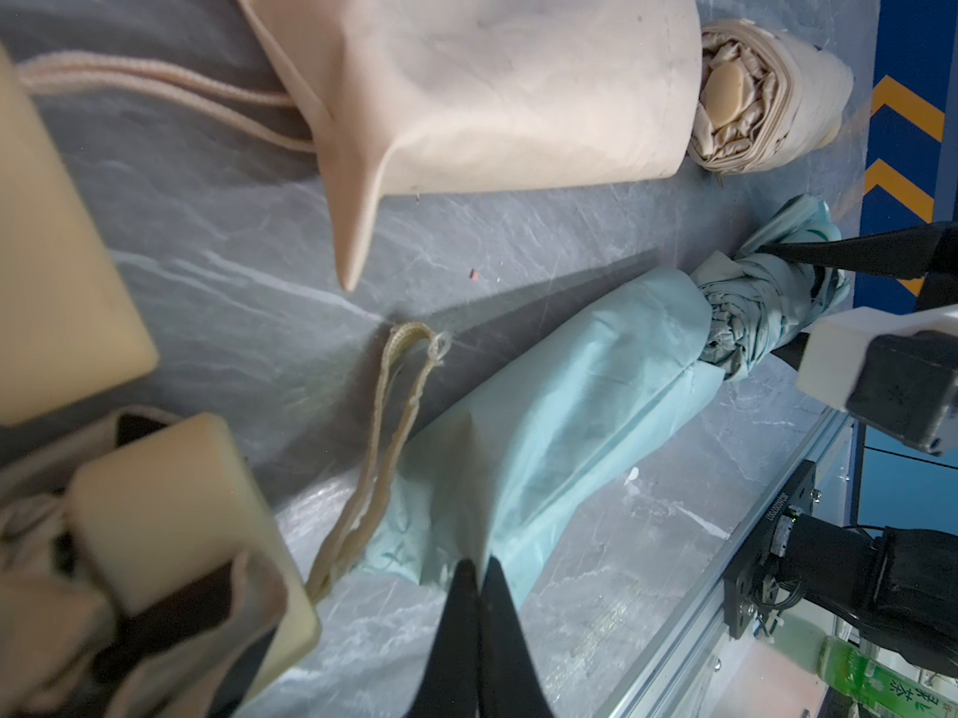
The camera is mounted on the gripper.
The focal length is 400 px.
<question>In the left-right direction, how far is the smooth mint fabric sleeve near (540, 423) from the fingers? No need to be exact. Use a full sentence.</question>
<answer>Laterally, the smooth mint fabric sleeve near (540, 423) lies away from the gripper tips by 2 centimeters to the right.</answer>
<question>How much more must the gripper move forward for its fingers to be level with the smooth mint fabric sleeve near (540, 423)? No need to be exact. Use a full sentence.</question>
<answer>The forward distance from the fingertips along the gripper's pointing direction to the smooth mint fabric sleeve near (540, 423) is 4 centimeters.</answer>
